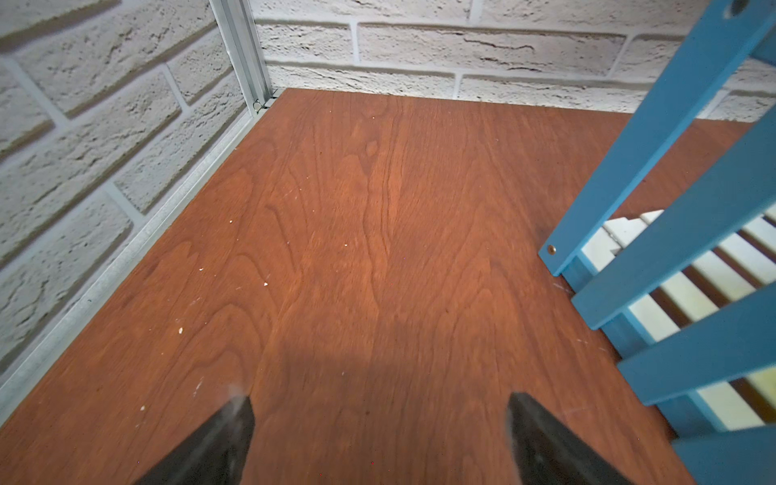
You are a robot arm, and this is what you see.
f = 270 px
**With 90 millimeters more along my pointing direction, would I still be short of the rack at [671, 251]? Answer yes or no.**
no

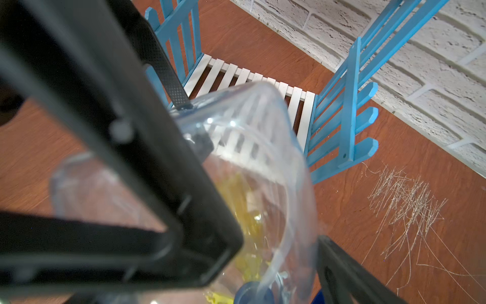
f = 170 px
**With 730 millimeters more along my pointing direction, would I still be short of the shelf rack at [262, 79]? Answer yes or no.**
no

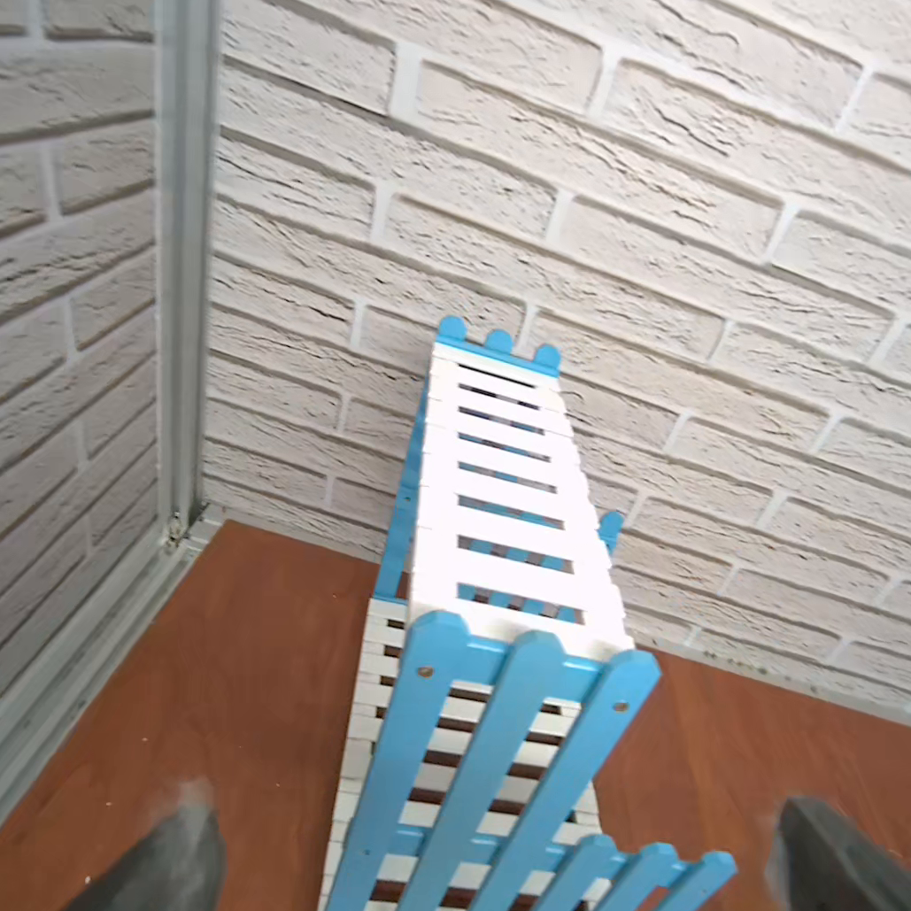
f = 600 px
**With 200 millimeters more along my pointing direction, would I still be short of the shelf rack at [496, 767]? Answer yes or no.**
no

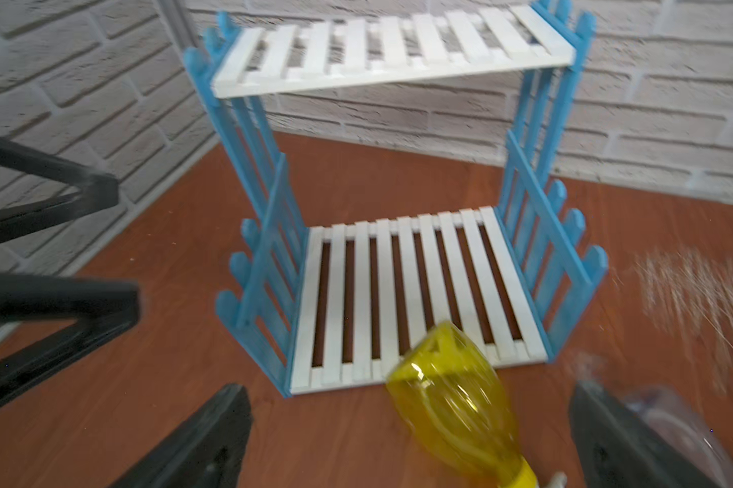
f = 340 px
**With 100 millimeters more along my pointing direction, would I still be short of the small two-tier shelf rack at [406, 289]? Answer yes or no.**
yes

